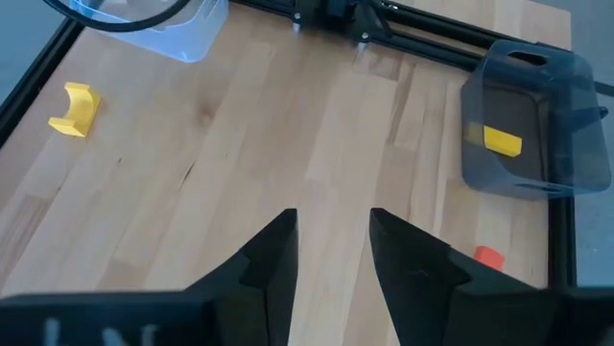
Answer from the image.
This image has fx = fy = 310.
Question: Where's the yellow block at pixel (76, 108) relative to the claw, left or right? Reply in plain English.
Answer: For alignment with the yellow block at pixel (76, 108), the direction of travel is left.

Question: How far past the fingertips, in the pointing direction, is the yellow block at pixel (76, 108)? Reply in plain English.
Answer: The yellow block at pixel (76, 108) lies ahead of the gripper tips, along the gripper axis, by 12.0 in.

